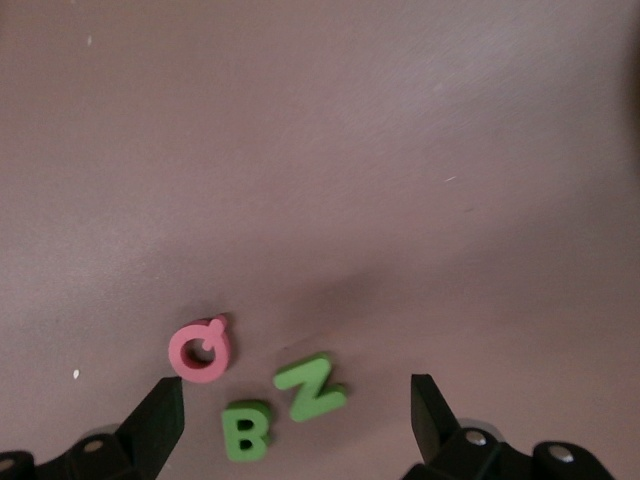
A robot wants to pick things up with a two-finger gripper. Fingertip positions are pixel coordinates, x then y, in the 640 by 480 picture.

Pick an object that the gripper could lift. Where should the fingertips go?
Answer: [[161, 317], [241, 380]]

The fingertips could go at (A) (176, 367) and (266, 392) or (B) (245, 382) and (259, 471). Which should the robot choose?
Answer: B

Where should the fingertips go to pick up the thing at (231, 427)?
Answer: [[245, 387], [245, 468]]

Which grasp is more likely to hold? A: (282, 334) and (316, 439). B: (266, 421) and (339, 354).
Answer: A

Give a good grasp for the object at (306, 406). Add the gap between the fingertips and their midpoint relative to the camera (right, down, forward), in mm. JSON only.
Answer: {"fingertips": [[291, 324], [329, 441]], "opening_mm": 72, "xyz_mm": [-6, 79, 212]}

